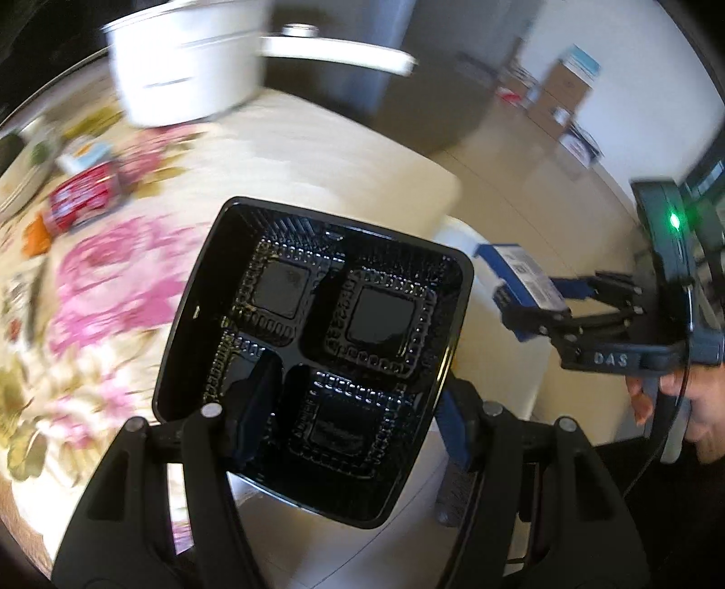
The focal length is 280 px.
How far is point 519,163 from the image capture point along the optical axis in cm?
102.3

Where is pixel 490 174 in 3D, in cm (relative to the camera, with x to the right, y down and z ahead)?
(52.2, -41.6, 88.8)

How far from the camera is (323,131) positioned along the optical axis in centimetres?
30.2

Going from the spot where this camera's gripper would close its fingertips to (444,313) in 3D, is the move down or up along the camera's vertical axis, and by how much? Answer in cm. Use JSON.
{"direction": "up", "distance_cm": 2.4}

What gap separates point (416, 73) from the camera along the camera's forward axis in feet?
1.26

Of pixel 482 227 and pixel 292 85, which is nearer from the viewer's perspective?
pixel 292 85

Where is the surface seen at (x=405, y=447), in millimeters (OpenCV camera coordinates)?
(21, 61, 92)

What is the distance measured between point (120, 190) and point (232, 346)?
242mm

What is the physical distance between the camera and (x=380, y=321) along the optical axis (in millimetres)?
117

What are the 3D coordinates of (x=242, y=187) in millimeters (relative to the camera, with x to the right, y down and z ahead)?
(-100, -91, 233)

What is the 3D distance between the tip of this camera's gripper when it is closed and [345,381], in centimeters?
1.9

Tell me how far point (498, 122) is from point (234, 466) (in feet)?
5.88

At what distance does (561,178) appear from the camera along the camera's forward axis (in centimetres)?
113.6

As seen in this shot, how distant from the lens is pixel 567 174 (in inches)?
47.47

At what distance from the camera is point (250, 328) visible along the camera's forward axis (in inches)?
4.89

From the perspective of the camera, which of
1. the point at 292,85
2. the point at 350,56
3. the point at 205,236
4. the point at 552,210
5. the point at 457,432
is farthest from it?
the point at 552,210

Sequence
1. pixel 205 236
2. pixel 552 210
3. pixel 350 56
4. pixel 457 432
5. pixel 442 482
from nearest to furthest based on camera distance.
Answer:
pixel 457 432 < pixel 205 236 < pixel 350 56 < pixel 442 482 < pixel 552 210

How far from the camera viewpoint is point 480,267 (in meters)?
0.21

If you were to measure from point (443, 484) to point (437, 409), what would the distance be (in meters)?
0.47

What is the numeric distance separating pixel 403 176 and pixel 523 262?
0.510 feet

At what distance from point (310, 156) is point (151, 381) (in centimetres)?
25.3

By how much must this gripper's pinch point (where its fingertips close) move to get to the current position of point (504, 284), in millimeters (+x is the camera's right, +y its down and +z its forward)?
(117, -35, 57)

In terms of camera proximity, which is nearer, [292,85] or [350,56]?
[350,56]

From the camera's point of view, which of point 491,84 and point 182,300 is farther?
point 491,84

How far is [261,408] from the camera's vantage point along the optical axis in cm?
8.5

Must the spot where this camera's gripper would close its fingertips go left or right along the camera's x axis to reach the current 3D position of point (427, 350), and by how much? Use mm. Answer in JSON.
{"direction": "right", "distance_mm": 32}

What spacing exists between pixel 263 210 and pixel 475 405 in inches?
4.47
